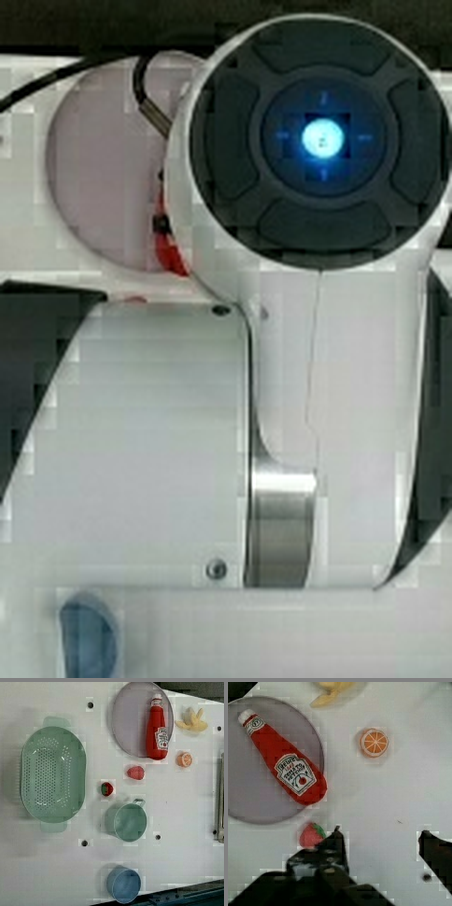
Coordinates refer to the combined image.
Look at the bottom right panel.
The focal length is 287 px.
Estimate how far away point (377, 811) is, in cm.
56.7
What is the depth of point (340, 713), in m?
0.548
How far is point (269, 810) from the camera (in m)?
0.543
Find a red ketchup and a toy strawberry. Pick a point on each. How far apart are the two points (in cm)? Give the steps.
Red ketchup: at (284, 768), depth ≈ 49.5 cm
Toy strawberry: at (311, 835), depth ≈ 54.1 cm
Offset in the image plane ≈ 13.1 cm
Depth offset = 54.1 - 49.5 = 4.6 cm
Straight-line distance = √(offset in the image plane² + depth offset²) = √(13.1² + 4.6²) = 13.9 cm
